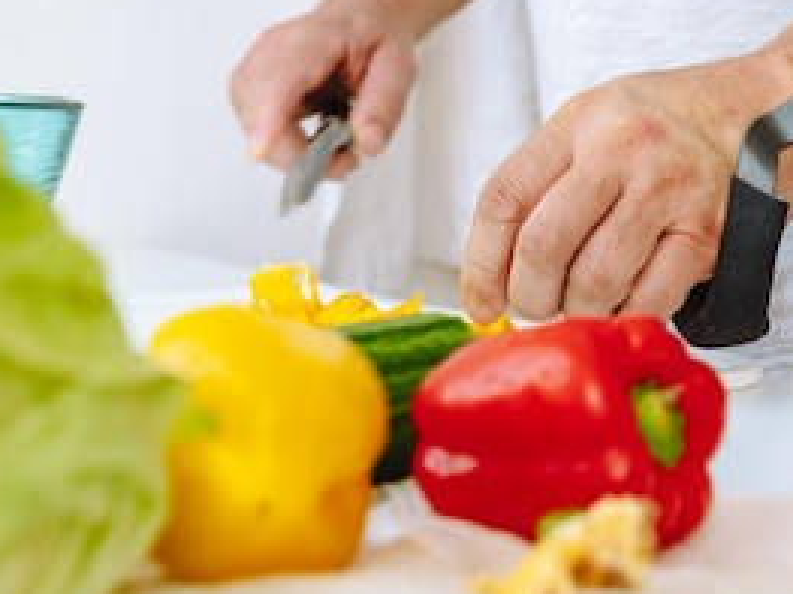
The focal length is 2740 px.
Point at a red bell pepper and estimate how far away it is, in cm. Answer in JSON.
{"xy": [568, 423], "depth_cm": 87.1}
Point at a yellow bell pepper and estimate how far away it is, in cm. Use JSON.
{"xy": [266, 444], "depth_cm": 83.2}
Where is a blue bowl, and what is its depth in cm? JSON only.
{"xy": [31, 134], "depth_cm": 126.4}
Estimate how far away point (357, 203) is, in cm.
185.7
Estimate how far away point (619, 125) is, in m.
1.09
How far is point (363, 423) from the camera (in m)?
0.86
